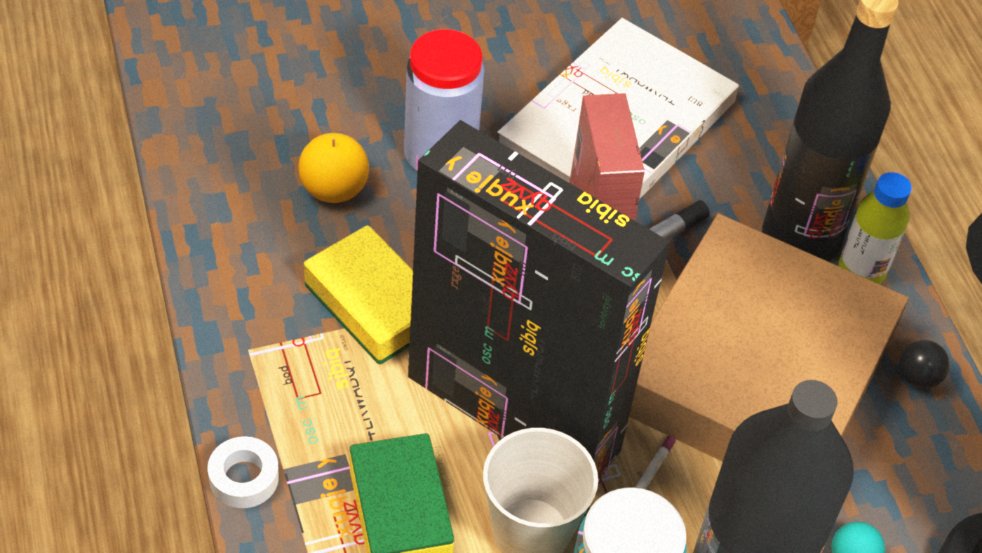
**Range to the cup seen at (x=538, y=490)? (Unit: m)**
1.40 m.

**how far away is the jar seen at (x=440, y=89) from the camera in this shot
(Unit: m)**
Around 1.53 m.

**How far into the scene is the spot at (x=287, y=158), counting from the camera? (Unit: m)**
Roughly 1.63 m from the viewpoint.

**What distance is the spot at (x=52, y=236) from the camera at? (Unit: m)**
I'd estimate 2.37 m.

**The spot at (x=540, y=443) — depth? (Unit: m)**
It's roughly 1.37 m from the lens.

